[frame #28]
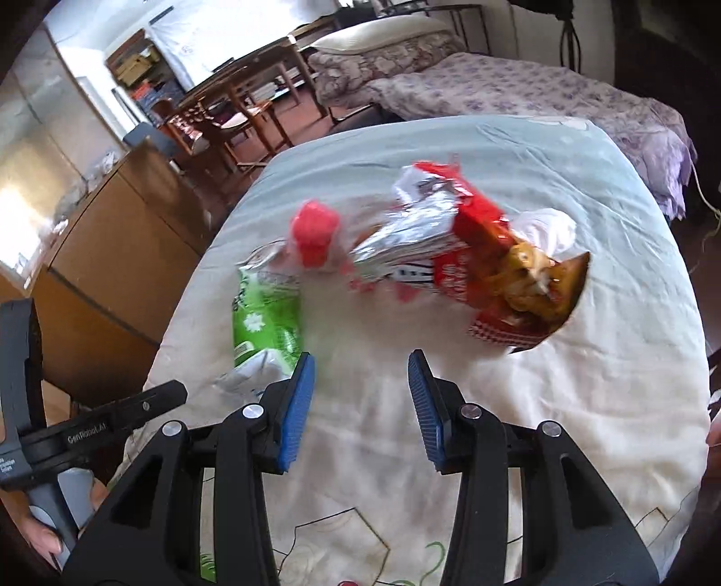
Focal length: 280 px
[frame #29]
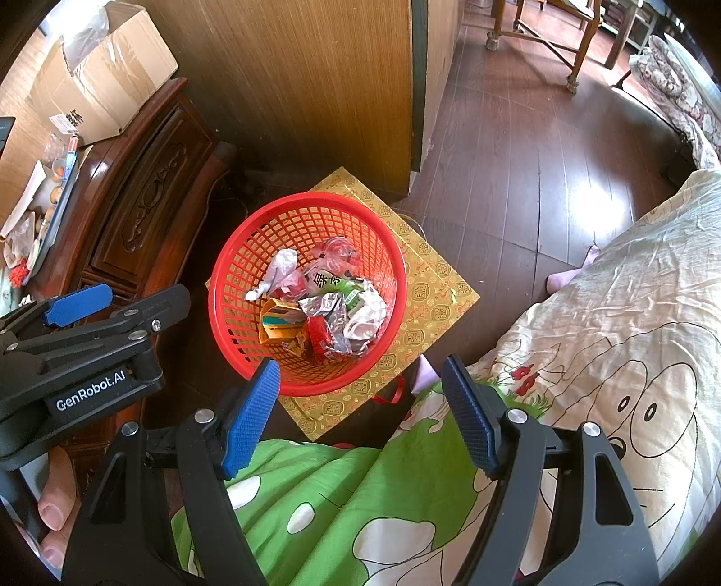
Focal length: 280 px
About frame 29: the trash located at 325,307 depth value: 32.6 centimeters
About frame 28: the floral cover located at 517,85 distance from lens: 69.6 centimeters
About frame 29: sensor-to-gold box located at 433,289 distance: 43.3 centimeters
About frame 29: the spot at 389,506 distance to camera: 16.8 centimeters
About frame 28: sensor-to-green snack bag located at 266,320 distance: 16.0 centimeters
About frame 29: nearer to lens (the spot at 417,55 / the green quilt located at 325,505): the green quilt located at 325,505
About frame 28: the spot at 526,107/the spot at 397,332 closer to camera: the spot at 397,332
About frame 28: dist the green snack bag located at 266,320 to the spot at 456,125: 26.7 centimeters
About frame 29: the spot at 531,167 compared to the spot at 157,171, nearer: the spot at 157,171
